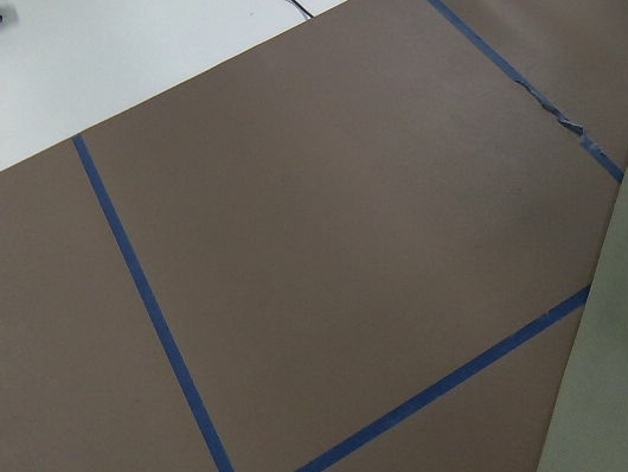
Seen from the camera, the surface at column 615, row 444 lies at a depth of 0.374 meters.
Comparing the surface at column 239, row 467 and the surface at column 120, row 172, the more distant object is the surface at column 120, row 172.
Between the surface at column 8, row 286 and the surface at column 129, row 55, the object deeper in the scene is the surface at column 129, row 55.
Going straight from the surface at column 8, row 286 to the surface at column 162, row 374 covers 0.173 meters.
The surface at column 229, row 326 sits 0.452 meters from the camera.
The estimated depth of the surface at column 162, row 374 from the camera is 0.440 meters.
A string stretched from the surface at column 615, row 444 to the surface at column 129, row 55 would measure 0.720 meters.
